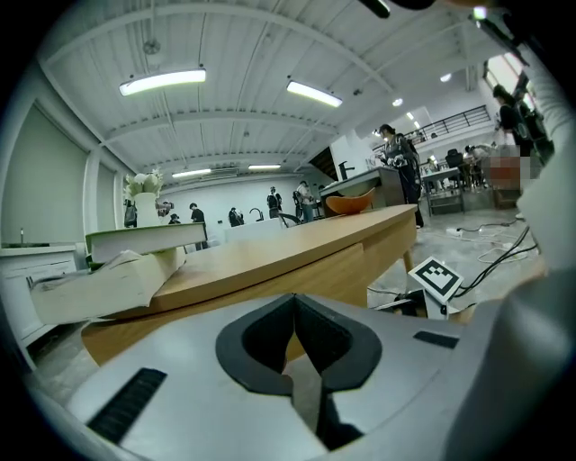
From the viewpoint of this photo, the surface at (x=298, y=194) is 409 cm away.
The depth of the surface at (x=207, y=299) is 10 cm.
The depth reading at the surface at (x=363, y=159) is 312 cm.
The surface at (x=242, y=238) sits 164 cm from the camera.
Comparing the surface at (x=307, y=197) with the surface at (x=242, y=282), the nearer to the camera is the surface at (x=242, y=282).
